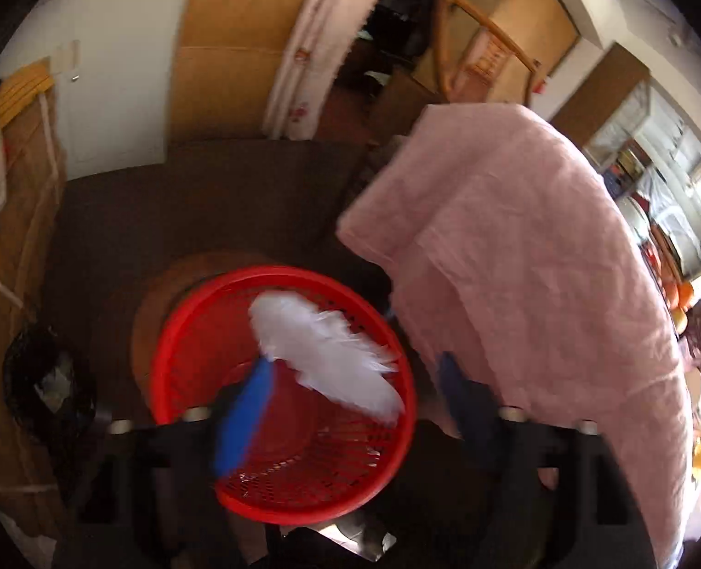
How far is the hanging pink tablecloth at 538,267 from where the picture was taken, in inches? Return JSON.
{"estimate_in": 7.5}
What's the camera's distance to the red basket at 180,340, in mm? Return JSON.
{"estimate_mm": 187}
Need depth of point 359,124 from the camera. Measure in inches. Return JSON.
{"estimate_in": 79.4}
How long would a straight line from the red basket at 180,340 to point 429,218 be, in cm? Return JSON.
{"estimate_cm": 25.9}
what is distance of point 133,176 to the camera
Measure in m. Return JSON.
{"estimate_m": 0.837}
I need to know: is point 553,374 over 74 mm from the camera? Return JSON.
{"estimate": true}
